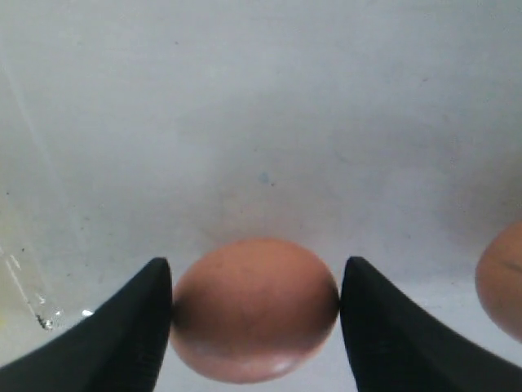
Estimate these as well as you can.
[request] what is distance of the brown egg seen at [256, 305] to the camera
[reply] 4.3 inches
